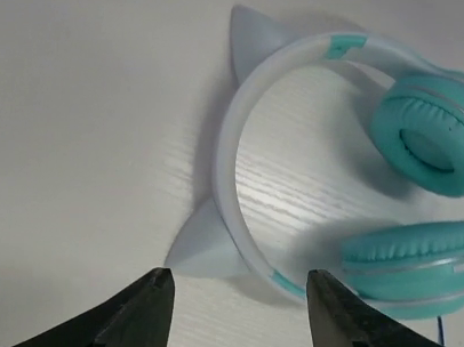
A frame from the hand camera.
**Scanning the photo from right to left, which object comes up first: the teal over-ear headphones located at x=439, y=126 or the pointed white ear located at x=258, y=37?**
The teal over-ear headphones.

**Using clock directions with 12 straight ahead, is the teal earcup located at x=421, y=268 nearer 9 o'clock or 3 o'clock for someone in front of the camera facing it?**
9 o'clock.

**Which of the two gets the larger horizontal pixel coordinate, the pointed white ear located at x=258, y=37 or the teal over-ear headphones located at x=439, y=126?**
The teal over-ear headphones.

